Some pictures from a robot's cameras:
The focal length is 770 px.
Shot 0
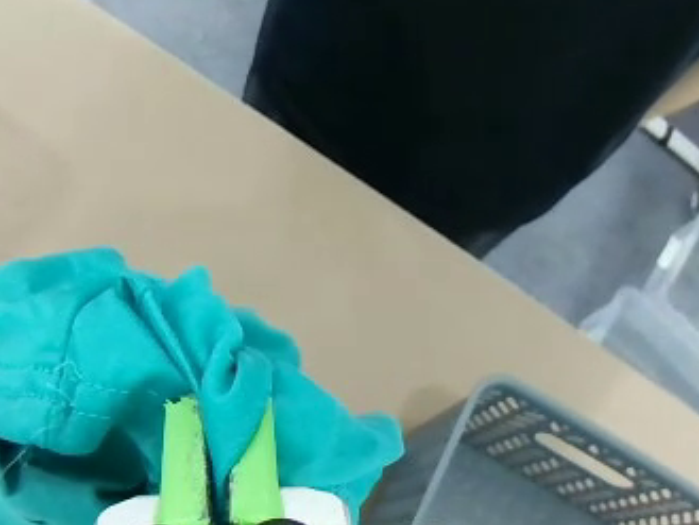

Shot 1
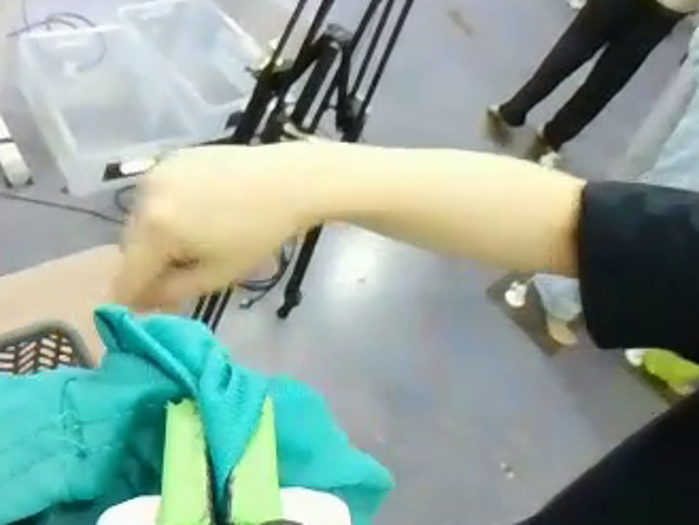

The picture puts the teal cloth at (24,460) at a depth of 141 mm.
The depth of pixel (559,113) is 2801 mm.
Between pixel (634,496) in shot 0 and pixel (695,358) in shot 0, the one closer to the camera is pixel (634,496) in shot 0.
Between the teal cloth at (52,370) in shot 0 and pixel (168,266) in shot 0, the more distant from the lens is pixel (168,266) in shot 0.
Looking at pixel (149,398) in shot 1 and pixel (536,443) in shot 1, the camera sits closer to pixel (149,398) in shot 1.
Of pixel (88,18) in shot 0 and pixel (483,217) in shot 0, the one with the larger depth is pixel (483,217) in shot 0.
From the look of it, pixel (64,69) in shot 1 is 2095 mm from the camera.
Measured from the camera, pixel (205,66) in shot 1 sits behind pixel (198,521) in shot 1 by 2232 mm.
